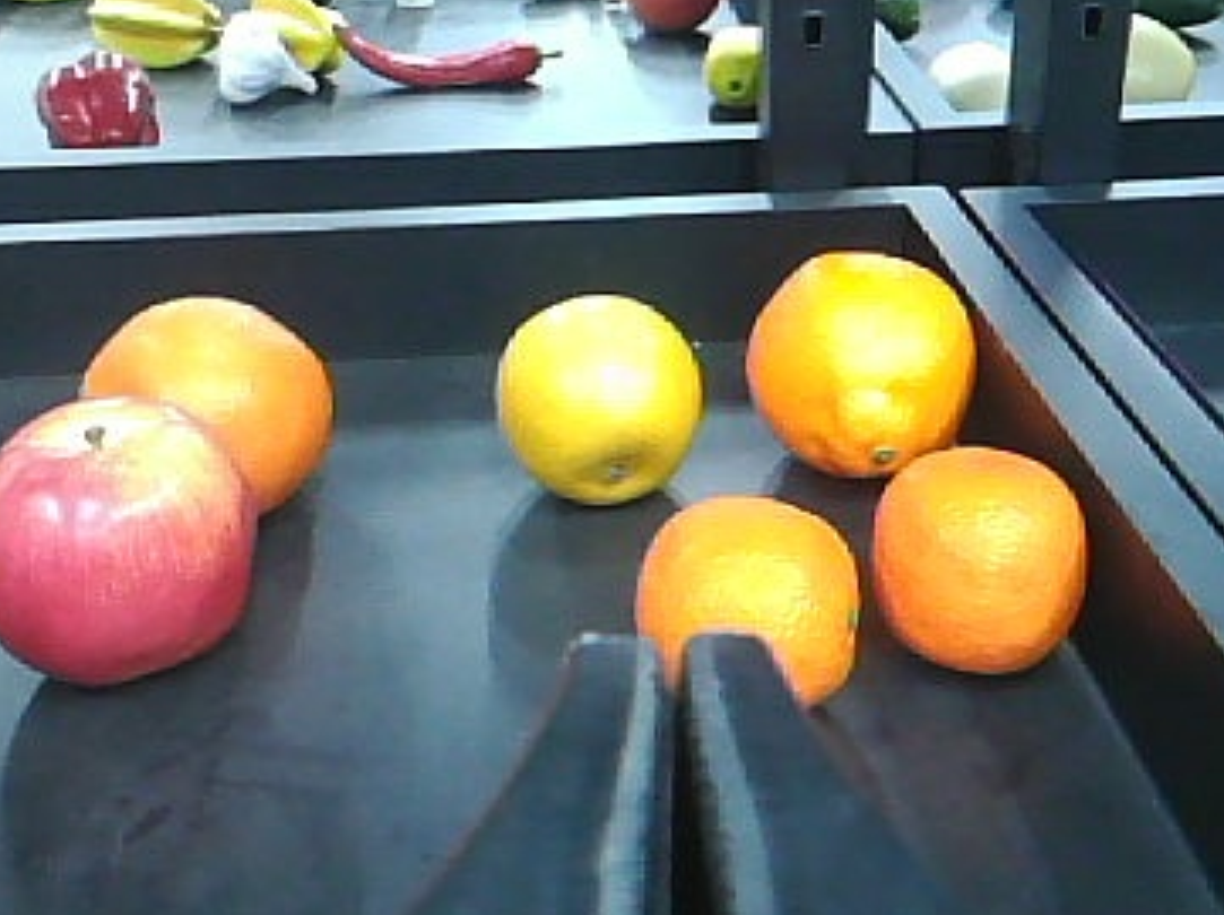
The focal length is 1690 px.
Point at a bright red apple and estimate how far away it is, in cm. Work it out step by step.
Pixel: (110, 520)
Endpoints: (44, 414), (170, 665)
Size in the image = √((170 - 44)² + (665 - 414)²) = 281 px
Real size ≈ 9.5 cm
Depth = focal length × real size / size in the image = 1690 × 9.5 / 281 = 57.1 cm
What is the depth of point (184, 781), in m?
0.53
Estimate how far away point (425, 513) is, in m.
0.68
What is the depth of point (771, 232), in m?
0.80
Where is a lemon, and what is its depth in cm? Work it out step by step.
Pixel: (601, 377)
Endpoints: (598, 296), (598, 503)
Size in the image = 503 - 296 = 207 px
Real size ≈ 8.1 cm
Depth = focal length × real size / size in the image = 1690 × 8.1 / 207 = 66.1 cm
